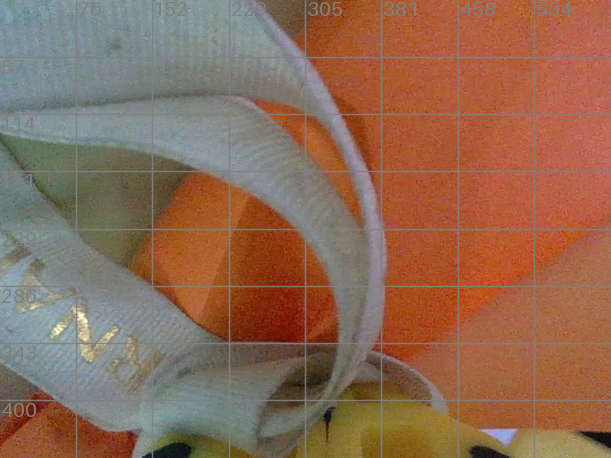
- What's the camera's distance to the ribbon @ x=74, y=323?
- around 7.7 cm
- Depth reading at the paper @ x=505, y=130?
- around 7.1 cm
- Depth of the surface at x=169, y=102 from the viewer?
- around 6.4 cm
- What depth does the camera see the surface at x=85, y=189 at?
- around 8.2 cm
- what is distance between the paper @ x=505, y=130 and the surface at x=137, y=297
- around 6.9 cm
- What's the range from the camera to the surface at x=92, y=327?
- around 7.7 cm
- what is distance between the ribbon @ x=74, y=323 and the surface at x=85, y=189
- around 2.4 cm
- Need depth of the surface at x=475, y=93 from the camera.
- around 6.8 cm
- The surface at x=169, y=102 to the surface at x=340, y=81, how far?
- around 2.5 cm
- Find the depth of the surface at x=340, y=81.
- around 6.6 cm
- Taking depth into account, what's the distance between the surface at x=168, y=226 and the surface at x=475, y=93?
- around 5.7 cm
